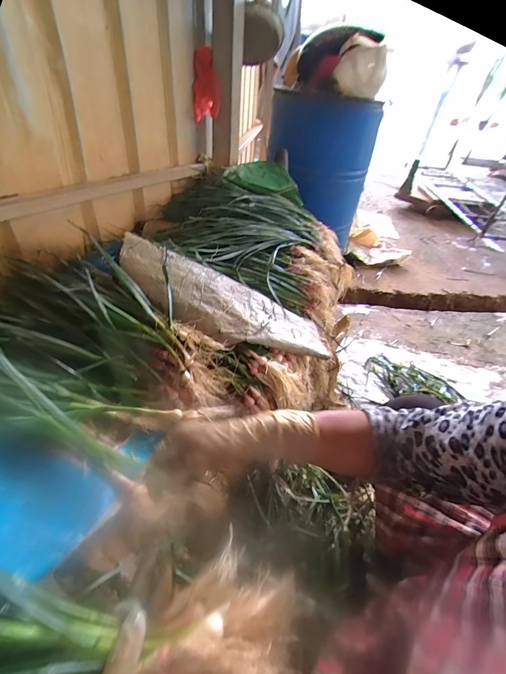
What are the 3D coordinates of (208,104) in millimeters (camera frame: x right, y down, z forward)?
(-166, -867, 1114)

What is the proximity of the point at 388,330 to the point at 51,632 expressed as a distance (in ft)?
4.84

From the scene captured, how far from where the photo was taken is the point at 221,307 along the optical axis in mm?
615

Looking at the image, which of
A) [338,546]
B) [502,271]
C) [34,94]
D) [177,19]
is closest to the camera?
[338,546]

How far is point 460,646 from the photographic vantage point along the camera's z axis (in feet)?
0.62

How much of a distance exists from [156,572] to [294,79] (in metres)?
2.15

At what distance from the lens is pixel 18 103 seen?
1.958 ft

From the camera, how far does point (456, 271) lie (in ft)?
6.79

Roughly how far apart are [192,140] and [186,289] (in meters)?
0.86

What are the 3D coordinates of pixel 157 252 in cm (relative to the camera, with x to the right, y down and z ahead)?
(-21.3, -18.8, 67.0)

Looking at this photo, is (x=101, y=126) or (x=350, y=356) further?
(x=350, y=356)

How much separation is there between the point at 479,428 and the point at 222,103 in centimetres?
132.4

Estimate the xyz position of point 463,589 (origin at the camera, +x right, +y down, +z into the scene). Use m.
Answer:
(0.149, 0.179, 0.213)

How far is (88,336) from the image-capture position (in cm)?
52.1

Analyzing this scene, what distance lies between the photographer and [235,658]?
222 millimetres

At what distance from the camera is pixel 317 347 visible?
679 mm

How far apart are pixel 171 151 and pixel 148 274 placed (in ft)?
2.29

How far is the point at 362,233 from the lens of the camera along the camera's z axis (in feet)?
6.99

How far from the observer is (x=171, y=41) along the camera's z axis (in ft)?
3.17

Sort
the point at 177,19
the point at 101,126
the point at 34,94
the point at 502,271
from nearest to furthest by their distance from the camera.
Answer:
the point at 34,94 → the point at 101,126 → the point at 177,19 → the point at 502,271

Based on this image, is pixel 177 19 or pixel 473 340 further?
pixel 473 340

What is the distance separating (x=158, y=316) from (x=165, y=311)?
0.091 ft
